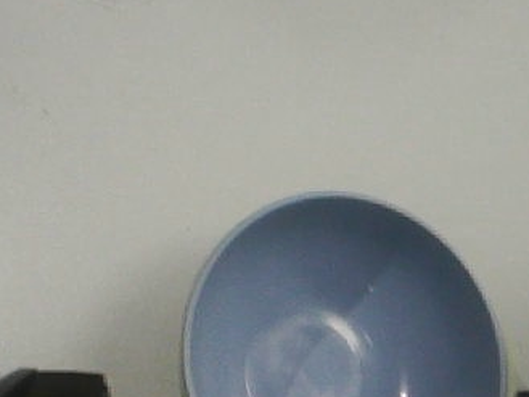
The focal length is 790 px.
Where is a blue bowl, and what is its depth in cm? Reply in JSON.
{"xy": [344, 370], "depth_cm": 37.2}
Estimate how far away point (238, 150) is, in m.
0.408
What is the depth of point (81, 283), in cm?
37.0
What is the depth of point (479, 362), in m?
0.333
